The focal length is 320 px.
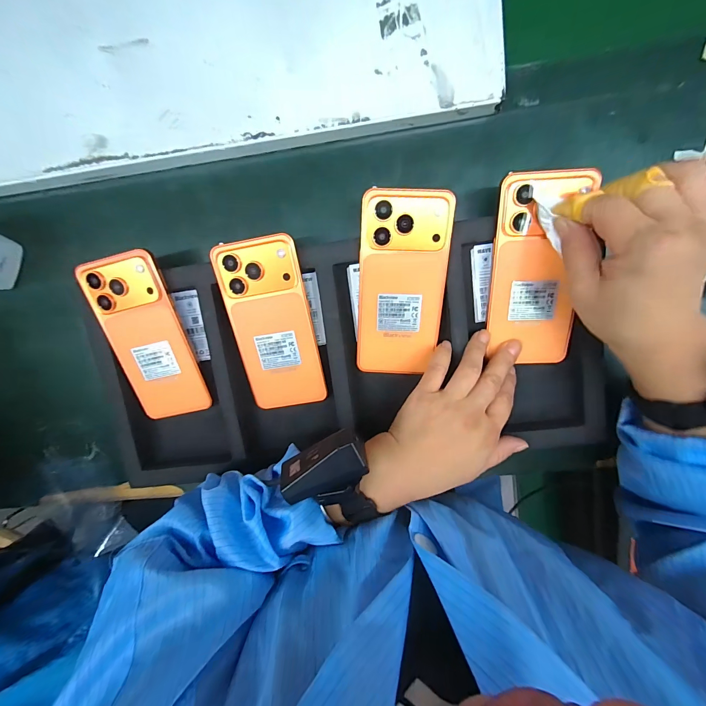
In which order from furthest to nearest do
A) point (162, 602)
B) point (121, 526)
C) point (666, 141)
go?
1. point (121, 526)
2. point (666, 141)
3. point (162, 602)

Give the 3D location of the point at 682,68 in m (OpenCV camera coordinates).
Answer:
(0.281, -0.242, 0.274)

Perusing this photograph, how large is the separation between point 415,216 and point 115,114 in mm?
289

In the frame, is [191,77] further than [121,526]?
No

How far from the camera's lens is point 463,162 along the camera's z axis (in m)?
0.299

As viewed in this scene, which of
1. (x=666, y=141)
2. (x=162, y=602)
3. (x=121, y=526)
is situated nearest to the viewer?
(x=162, y=602)

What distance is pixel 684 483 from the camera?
9.42 inches

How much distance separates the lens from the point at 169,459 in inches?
13.85

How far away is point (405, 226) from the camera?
10.56 inches

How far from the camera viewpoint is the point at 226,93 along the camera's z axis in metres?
0.285

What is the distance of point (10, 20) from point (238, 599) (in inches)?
20.52

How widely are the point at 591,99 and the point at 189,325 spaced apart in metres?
0.428

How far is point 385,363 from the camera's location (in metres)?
0.314

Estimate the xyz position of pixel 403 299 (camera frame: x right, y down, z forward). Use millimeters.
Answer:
(46, -48, 292)

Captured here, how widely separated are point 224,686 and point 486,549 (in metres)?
0.188

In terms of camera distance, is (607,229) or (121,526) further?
(121,526)

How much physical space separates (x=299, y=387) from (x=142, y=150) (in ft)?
0.868

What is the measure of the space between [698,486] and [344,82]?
0.418m

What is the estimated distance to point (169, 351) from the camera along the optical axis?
0.318 metres

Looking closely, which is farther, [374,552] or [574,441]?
[574,441]

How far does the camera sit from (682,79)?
0.275 m

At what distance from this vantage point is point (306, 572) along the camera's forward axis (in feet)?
0.777

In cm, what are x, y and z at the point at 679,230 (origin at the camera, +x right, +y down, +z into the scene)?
(19.0, -7.2, 18.8)
